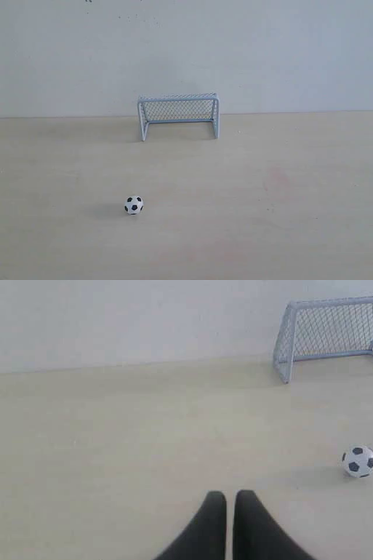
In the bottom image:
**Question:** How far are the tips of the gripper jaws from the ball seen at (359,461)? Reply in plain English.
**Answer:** The ball seen at (359,461) sits 28.6 cm from the gripper's fingertips.

